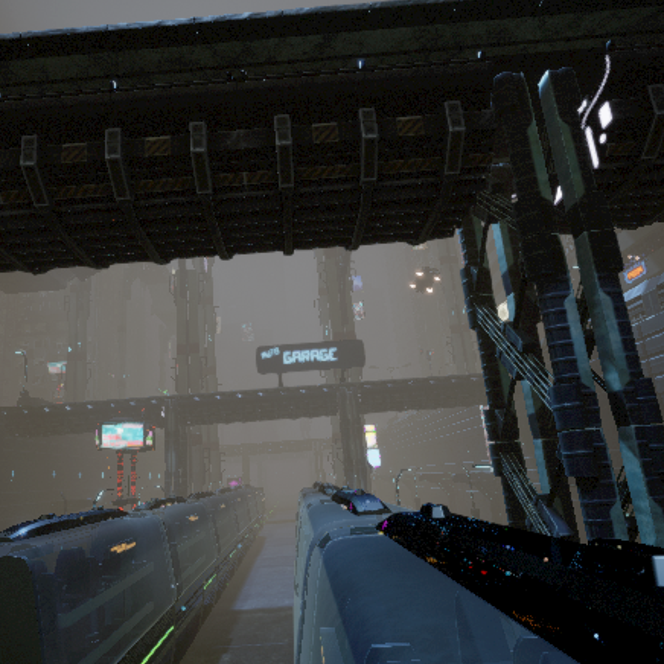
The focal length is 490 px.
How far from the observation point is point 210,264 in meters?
61.3

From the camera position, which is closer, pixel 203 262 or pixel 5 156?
pixel 5 156

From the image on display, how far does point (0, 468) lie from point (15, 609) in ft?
110

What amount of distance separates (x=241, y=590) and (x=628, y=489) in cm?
2789

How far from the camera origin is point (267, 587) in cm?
3011

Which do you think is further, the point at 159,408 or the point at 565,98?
the point at 159,408

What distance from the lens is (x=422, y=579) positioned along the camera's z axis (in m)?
6.57

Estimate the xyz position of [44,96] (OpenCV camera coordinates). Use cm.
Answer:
(-464, -377, 757)

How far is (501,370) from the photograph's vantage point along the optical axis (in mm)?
10092

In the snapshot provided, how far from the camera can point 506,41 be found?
833 cm

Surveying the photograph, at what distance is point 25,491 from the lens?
120ft

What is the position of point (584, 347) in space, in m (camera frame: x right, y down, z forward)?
(3.62, 0.26, 7.56)

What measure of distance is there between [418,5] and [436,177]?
2404mm

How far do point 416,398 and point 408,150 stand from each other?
3052 centimetres

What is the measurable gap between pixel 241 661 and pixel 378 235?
56.0 feet

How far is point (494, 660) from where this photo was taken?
5159 mm

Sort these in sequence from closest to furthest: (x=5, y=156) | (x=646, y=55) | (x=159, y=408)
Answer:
(x=5, y=156), (x=646, y=55), (x=159, y=408)

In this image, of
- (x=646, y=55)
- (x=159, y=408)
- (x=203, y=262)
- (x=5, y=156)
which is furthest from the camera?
(x=203, y=262)

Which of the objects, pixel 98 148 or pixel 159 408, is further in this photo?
pixel 159 408

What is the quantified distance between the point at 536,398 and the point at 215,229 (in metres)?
6.95

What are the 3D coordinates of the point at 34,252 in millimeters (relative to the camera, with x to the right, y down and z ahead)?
(-5743, -1534, 8878)

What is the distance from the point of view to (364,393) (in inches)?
1457

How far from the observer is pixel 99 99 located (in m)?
7.53
